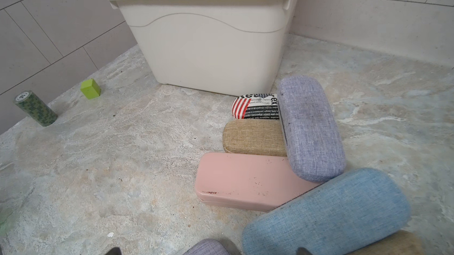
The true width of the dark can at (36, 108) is 0.041 meters.
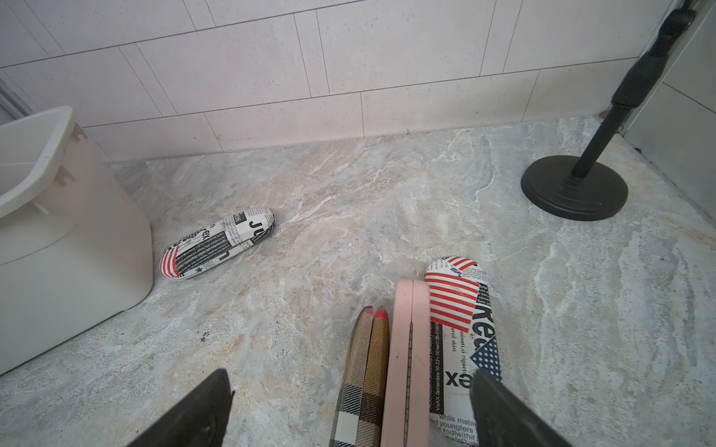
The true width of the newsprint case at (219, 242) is 0.054 meters.
